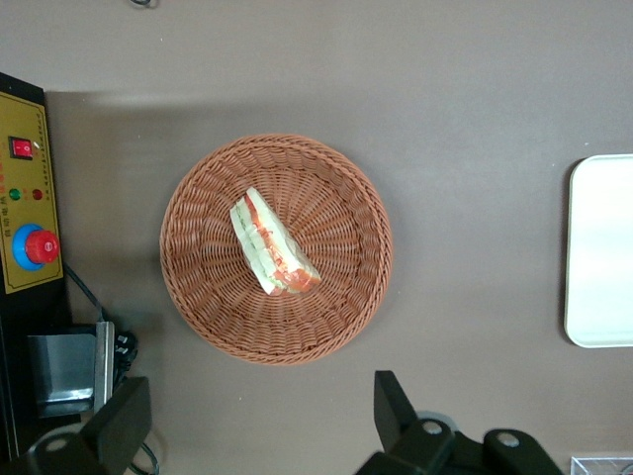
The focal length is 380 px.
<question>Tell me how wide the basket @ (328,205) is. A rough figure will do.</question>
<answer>I'd put it at 29 cm.</answer>
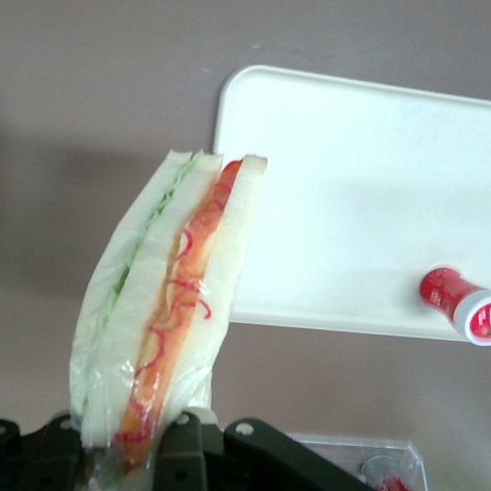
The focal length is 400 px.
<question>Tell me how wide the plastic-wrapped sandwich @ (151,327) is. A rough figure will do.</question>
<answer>I'd put it at 5 cm.</answer>
